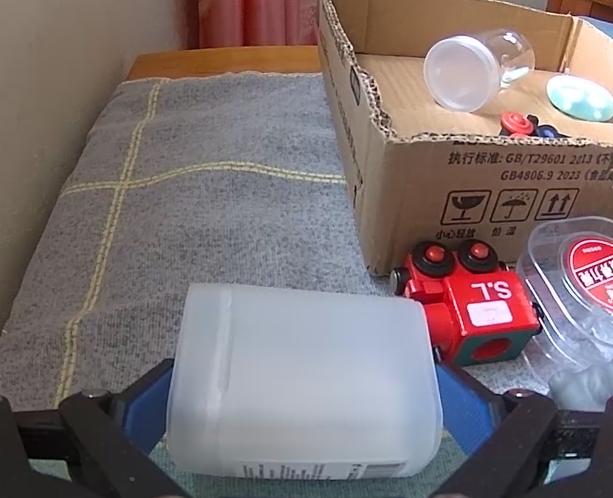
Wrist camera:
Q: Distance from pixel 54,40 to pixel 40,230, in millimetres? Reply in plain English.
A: The distance separating pixel 40,230 and pixel 54,40 is roughly 126 mm.
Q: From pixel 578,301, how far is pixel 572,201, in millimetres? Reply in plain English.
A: As the crow flies, pixel 578,301 to pixel 572,201 is 55 mm.
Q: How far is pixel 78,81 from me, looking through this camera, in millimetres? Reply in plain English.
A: The estimated depth of pixel 78,81 from the camera is 309 mm.
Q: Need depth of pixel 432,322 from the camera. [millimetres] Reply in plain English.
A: From where the picture was taken, pixel 432,322 is about 181 mm away.
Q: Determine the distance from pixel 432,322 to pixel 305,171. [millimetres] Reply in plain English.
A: As the crow flies, pixel 432,322 to pixel 305,171 is 129 mm.
